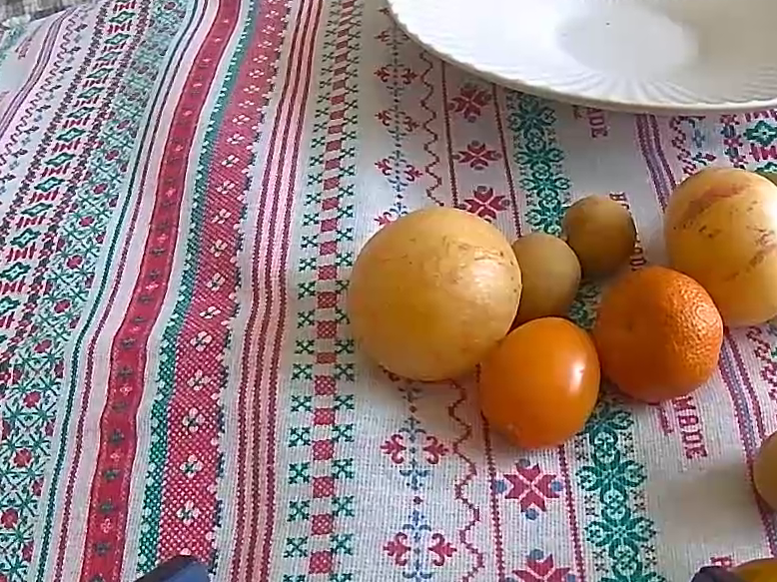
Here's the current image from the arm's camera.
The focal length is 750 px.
Operator: If your gaze crosses the photo side to side and lands on the small orange fruit near (657,328) earlier than the small orange tomato near (540,373), which edge is it heading toward, right or left?
Robot: left
Operator: If the wrist camera rolled 180 degrees about its lens axis, on which side of the small orange fruit near (657,328) would the small orange tomato near (540,373) appear, right or left?
Robot: right
